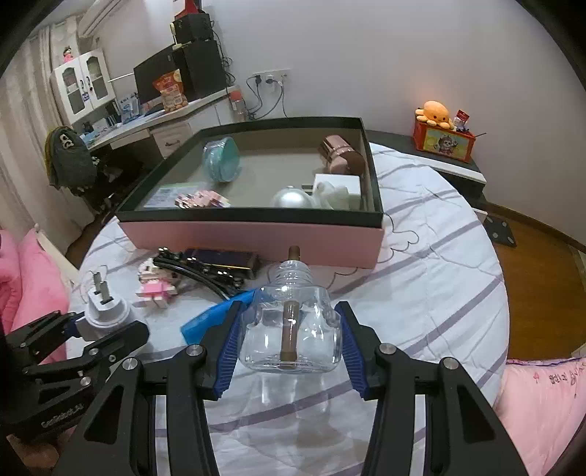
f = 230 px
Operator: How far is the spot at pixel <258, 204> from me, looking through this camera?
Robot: 25.4 cm.
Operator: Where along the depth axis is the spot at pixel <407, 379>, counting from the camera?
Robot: 5.7 cm.
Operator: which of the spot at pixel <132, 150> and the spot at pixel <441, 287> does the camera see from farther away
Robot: The spot at pixel <132, 150>.
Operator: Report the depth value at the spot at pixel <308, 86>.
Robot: 106.7 cm.
